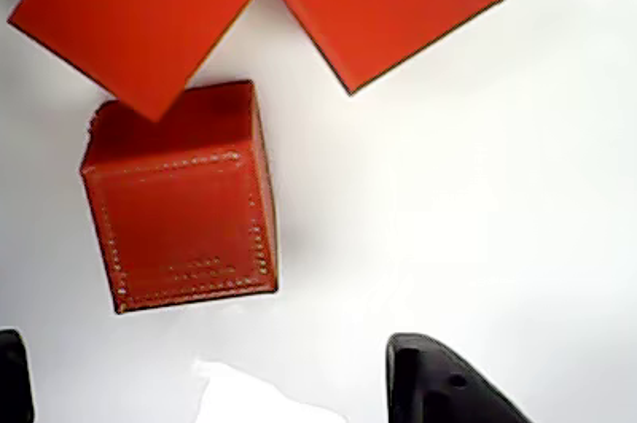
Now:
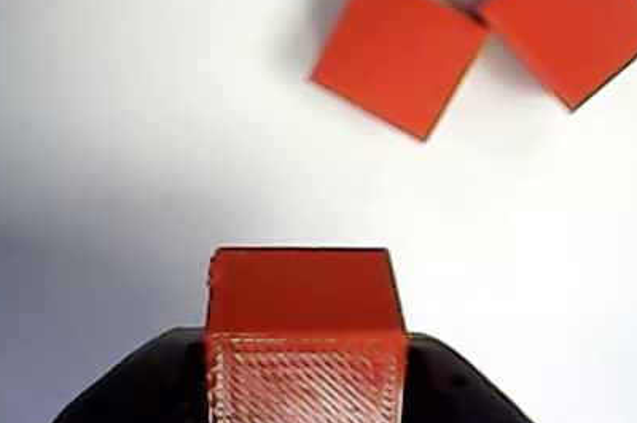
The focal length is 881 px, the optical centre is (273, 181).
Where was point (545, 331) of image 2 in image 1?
[326, 313]
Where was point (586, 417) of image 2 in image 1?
[371, 415]
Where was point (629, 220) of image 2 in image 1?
[454, 192]
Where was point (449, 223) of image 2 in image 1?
hidden
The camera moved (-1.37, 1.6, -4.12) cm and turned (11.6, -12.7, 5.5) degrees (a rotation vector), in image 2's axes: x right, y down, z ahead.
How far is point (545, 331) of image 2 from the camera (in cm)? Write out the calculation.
Match in image 1: (326, 313)
Lens distortion: too large to triangulate
Depth ≈ 17.1 cm
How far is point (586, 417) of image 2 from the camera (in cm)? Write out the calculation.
Match in image 1: (371, 415)
Lens distortion: too large to triangulate
Depth ≈ 17.3 cm
